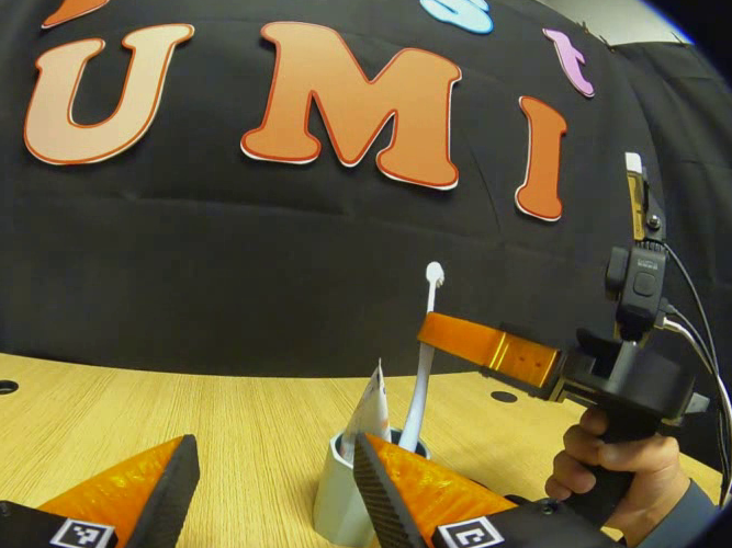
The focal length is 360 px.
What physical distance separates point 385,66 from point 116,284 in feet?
2.025

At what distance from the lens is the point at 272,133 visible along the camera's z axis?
0.481 meters

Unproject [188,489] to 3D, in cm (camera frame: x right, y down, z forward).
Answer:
(-6.5, 9.8, 10.1)

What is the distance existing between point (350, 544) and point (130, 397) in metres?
0.379

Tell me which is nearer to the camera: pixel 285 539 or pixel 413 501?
pixel 413 501

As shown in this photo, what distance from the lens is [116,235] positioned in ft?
1.399

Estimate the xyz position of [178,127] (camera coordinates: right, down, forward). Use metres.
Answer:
(-0.261, -0.259, 0.429)

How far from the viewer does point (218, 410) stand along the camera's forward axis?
16.46 inches

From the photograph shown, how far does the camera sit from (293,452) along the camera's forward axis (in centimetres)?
35.6

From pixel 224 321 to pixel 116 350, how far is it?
0.199 m

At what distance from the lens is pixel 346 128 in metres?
0.520

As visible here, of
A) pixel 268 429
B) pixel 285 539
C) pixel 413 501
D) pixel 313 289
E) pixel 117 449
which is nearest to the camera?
pixel 413 501

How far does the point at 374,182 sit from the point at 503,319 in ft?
1.395

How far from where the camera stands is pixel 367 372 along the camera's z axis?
637 millimetres

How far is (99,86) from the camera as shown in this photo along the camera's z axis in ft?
1.190

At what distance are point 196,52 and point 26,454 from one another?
2.213ft

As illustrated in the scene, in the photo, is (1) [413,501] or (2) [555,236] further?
(2) [555,236]

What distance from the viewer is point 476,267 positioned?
2.211 ft

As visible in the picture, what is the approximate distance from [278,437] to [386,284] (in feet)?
1.108

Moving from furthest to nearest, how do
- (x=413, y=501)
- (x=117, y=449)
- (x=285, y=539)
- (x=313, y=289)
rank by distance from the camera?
(x=313, y=289)
(x=117, y=449)
(x=285, y=539)
(x=413, y=501)

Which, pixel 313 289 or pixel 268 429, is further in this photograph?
pixel 313 289

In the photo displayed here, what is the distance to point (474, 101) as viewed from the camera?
23.59 inches

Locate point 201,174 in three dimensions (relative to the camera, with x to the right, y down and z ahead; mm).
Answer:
(-232, -173, 458)
